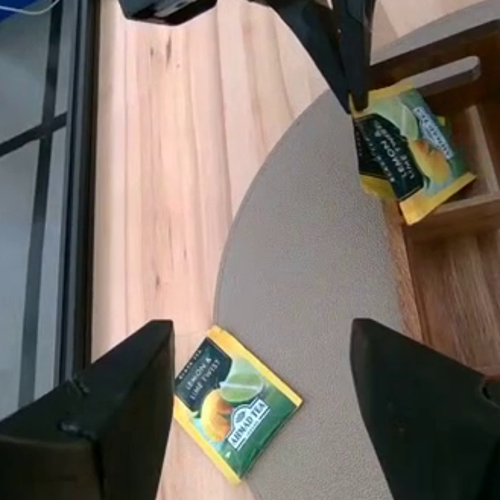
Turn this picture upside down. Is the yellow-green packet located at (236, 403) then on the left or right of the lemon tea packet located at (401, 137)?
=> Right
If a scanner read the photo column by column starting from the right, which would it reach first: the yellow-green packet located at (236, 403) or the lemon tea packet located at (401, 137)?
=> The lemon tea packet
